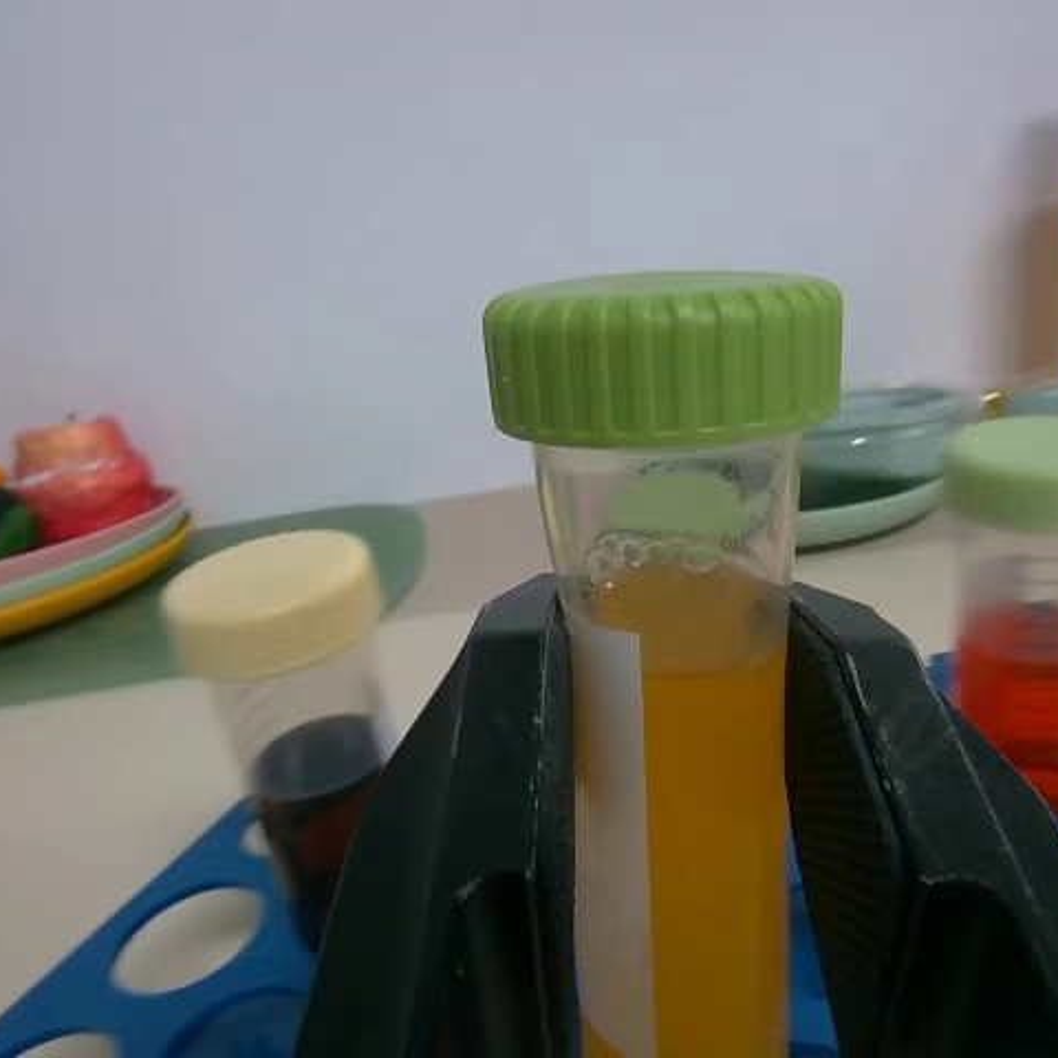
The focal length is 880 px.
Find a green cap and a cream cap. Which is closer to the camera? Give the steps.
Green cap: pixel (651, 358), depth ≈ 6.8 cm
Cream cap: pixel (270, 605), depth ≈ 14.5 cm
Compare the depths: 6.8 < 14.5
Closer: green cap
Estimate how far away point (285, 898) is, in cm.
16.6
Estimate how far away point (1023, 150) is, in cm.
55.2
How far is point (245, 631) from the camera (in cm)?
14.2
